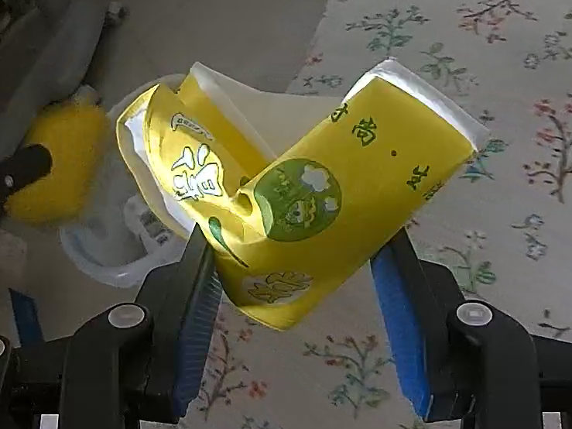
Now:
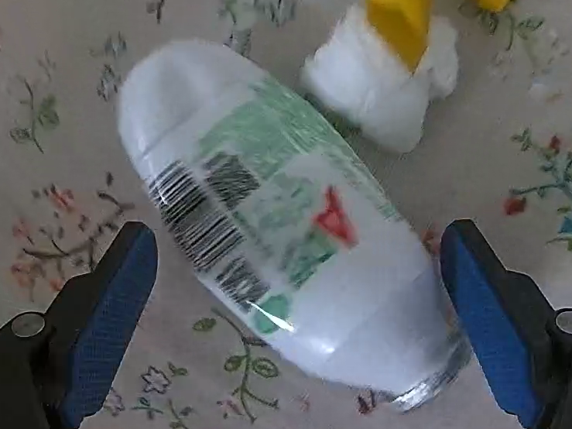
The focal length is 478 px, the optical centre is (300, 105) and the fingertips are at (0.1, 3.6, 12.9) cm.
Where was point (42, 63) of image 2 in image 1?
[471, 237]
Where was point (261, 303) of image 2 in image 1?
out of view
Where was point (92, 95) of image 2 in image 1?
[522, 257]
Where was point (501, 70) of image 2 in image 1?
out of view
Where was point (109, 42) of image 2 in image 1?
[528, 219]
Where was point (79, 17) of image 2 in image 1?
[494, 201]
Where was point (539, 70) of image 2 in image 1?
out of view
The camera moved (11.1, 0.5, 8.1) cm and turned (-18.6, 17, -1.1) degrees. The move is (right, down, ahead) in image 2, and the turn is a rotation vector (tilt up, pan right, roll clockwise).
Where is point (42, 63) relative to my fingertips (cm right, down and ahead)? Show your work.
Match in image 1: (471, 237)
Lens distortion: too large to triangulate
Estimated depth ≈ 16.1 cm
Right of the camera ≈ -9.7 cm
Down from the camera ≈ -1.6 cm
From the fingertips = (right, down, depth) - fingertips = (-9.7, -1.6, 16.1) - (0.1, 3.6, 12.9) = (-9.8, -5.2, 3.2) cm
Between the fingers? no
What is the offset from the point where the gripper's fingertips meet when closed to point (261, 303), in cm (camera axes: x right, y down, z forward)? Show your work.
Match in image 1: out of view, so can't triangulate
Estimated depth ≈ 9.9 cm
Right of the camera ≈ -0.9 cm
Down from the camera ≈ 4.4 cm
From the fingertips = (right, down, depth) - fingertips = (-0.9, 4.4, 9.9) - (0.1, 3.6, 12.9) = (-1.0, 0.8, -3.0) cm
Between the fingers? maybe
